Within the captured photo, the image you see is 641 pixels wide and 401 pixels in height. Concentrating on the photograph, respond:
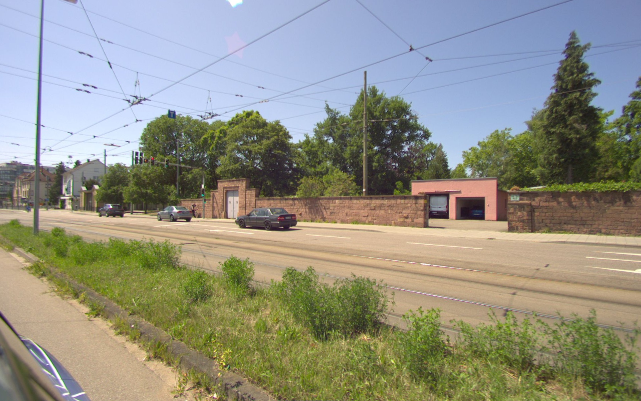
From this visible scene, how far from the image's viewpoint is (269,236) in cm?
1795

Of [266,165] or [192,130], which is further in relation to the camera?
[192,130]

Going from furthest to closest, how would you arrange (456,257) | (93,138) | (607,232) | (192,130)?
(192,130), (93,138), (607,232), (456,257)

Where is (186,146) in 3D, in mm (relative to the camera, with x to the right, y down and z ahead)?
(-16674, -6632, 43002)

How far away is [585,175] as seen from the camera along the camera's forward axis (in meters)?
28.2

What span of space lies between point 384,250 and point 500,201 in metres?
27.4

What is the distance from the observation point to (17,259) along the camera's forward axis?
9383mm

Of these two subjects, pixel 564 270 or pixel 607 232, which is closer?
pixel 564 270

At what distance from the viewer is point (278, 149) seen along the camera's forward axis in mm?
40665

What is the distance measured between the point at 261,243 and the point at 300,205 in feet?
42.4

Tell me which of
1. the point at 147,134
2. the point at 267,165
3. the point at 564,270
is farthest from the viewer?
the point at 147,134

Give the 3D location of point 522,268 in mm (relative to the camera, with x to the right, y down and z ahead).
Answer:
(5161, 1666, 8286)

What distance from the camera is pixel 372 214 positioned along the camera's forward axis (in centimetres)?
2240

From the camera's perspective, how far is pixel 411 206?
67.6 feet

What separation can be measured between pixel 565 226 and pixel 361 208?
11303mm

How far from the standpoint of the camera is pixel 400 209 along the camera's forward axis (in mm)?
21048

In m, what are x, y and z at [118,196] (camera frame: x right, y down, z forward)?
(-36.63, -0.58, 61.81)

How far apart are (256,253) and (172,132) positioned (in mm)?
39278

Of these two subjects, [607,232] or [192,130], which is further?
[192,130]

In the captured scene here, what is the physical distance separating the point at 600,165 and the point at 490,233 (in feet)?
64.5

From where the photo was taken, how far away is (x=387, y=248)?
1286cm

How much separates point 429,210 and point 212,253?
14.2 meters

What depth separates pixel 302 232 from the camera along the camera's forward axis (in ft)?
65.0
